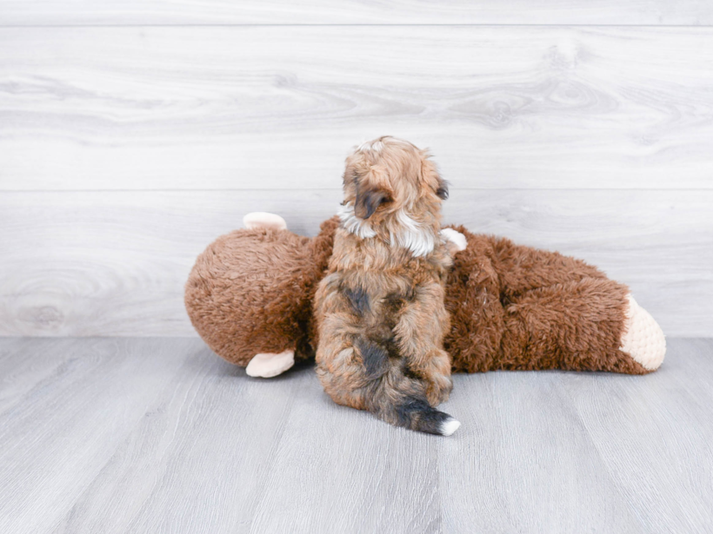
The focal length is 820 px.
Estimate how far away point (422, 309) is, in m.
0.70
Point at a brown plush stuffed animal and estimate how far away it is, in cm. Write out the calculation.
Position in the image: (476, 299)
Opposite edges: (188, 286), (657, 327)
Apparent span = sqrt((657 - 188)^2 + (327 - 286)^2) = 471 px
Real span ≈ 44.0 cm
Depth = focal length * real span / apparent span = 820 * 44.0 / 471 = 76.6 cm
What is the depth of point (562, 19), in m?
0.79
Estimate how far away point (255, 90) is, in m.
0.81
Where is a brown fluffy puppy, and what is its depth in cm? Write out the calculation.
Position in the image: (388, 290)
Opposite edges: (388, 136), (390, 423)
Apparent span = sqrt((390 - 388)^2 + (423 - 136)^2) = 287 px
Real span ≈ 24.4 cm
Depth = focal length * real span / apparent span = 820 * 24.4 / 287 = 69.7 cm
